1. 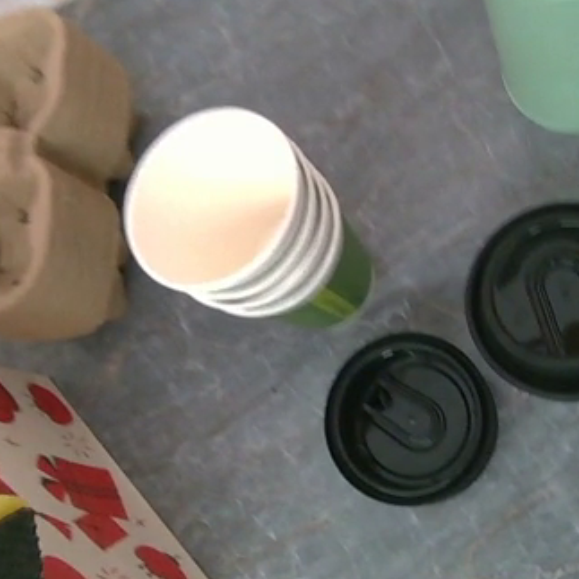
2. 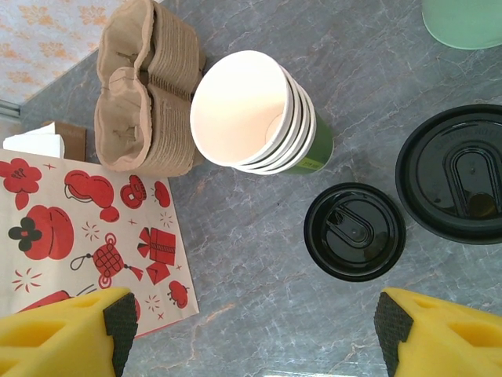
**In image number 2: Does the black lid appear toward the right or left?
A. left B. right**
B

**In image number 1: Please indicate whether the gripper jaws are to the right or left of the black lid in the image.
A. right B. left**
B

